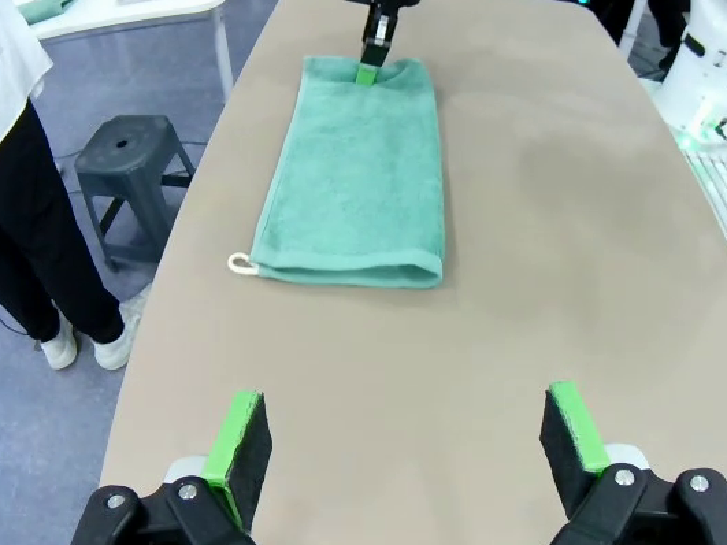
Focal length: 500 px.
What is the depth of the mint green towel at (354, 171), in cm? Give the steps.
Physical size ≈ 17.4 cm
Endpoints: (276, 169), (443, 175)
Size in pixels = √((443 − 276)² + (175 − 169)²) = 167 px
Depth = focal length × physical size ÷ size in pixels = 500 × 17.4 ÷ 167 = 52.1 cm
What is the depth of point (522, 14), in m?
0.802
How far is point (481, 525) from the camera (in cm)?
30.7
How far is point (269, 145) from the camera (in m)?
0.537
